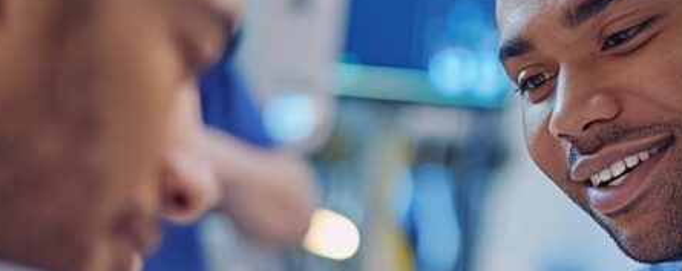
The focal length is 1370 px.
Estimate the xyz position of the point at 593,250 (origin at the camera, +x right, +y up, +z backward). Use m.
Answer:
(0.83, -0.38, -4.45)

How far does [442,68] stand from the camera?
287 centimetres

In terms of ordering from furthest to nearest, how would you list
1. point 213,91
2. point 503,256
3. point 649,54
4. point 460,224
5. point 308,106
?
1. point 503,256
2. point 460,224
3. point 308,106
4. point 213,91
5. point 649,54

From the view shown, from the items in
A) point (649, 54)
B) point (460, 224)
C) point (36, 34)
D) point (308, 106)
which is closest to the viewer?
point (36, 34)

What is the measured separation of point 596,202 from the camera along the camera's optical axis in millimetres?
1163

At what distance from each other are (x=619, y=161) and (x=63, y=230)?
0.63m

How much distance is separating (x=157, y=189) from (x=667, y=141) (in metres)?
0.59

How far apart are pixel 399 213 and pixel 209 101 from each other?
160cm

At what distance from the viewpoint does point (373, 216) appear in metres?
3.13

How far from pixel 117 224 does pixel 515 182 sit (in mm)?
3794

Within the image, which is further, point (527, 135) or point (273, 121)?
point (273, 121)

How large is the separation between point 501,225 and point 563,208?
247 millimetres

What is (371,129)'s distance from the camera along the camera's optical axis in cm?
318

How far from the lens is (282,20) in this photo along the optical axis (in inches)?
90.4

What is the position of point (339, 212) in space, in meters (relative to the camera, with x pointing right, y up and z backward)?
(0.00, -0.18, -3.18)

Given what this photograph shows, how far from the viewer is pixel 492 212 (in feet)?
12.4

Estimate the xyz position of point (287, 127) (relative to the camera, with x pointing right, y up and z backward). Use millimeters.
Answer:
(-90, 13, -2340)

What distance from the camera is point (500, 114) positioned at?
3.38 m

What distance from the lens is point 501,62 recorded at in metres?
1.21

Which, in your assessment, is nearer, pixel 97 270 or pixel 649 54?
pixel 97 270

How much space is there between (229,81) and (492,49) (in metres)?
1.20

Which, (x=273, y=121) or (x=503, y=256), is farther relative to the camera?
(x=503, y=256)

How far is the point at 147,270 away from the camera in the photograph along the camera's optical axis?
1661 millimetres
